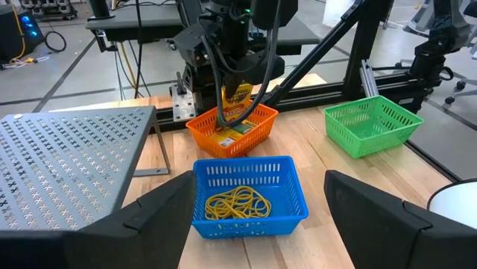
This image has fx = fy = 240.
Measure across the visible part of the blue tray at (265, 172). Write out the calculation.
Actual size ~ 11.4 cm
Opposite edges: (247, 157), (251, 236)
Apparent size = sqrt((251 - 247)**2 + (236 - 157)**2) = 79 px
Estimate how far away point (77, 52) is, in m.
3.545
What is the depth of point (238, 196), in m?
0.373
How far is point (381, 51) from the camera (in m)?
2.843
